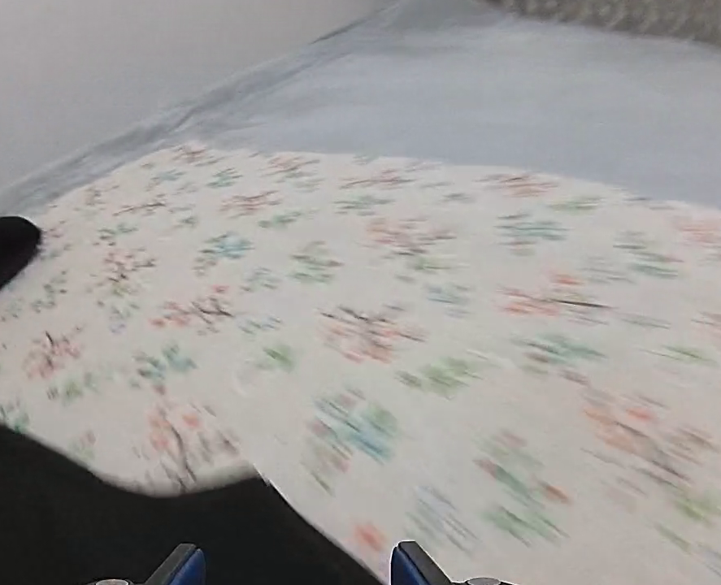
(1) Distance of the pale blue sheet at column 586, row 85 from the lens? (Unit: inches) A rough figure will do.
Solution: 25 in
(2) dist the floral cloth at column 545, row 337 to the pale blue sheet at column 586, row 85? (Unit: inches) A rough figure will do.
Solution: 19 in
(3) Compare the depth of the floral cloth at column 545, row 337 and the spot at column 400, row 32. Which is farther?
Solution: The spot at column 400, row 32
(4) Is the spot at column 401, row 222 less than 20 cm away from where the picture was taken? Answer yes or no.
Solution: No
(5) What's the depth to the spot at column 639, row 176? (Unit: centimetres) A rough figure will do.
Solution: 41 cm
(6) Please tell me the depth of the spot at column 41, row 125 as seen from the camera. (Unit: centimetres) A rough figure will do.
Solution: 113 cm
